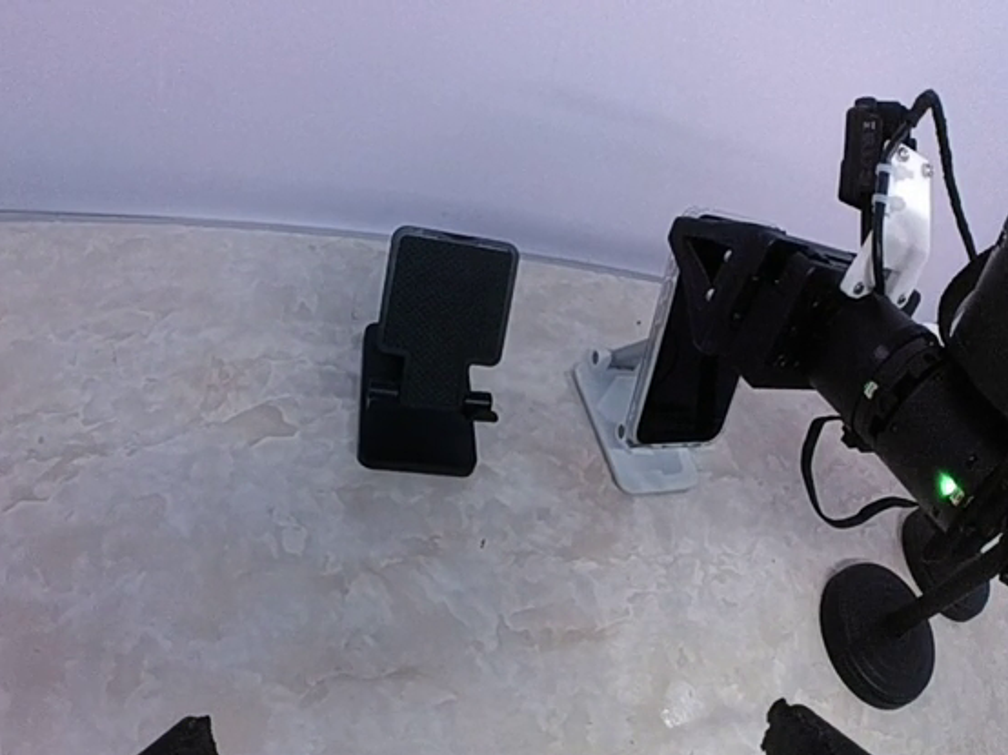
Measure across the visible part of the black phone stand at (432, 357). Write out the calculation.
Physical size: about 13.7 cm
Opposite edges: (416, 472), (450, 233)
Size in pixels = sqrt((450 - 416)^2 + (472 - 233)^2) = 241 px
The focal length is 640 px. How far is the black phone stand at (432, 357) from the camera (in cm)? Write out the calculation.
Depth = focal length * physical size / size in pixels = 640 * 13.7 / 241 = 36.4 cm
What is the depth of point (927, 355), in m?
0.211
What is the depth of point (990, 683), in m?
0.396
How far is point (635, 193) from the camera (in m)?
0.534
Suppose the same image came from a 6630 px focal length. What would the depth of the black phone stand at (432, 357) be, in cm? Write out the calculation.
Depth = focal length * physical size / size in pixels = 6630 * 13.7 / 241 = 376.9 cm
